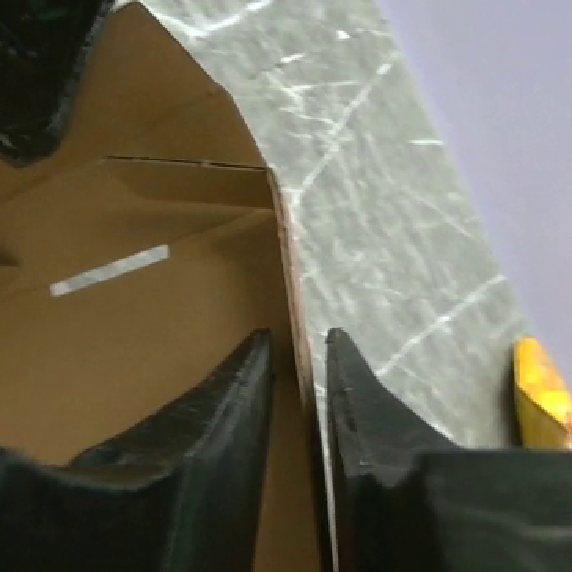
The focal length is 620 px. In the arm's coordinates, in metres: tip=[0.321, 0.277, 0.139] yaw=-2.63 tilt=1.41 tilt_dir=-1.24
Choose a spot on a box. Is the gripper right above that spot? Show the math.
Box: pixel (14, 352)
Spot straight below the gripper: (278, 349)
Gap right in the picture ≈ -0.028 m
Gap up in the picture ≈ 0.012 m
Picture right, in the arm's axes = (cos(yaw), sin(yaw)) = (cos(-2.63), sin(-2.63)) = (-0.872, -0.490)
Picture up, in the arm's axes = (-sin(yaw), cos(yaw)) = (0.490, -0.872)
Move = gap right * picture right + gap up * picture up = -0.028 * (-0.872, -0.490) + 0.012 * (0.490, -0.872) = (0.030, 0.003) m
Goal = tip + move = (0.321, 0.277) + (0.030, 0.003) = (0.351, 0.280) m
Length of the move = sqrt(0.030^2 + 0.003^2) = 0.030 m
Lined up (within 0.02 m)? 0.030 >= 0.02, so no
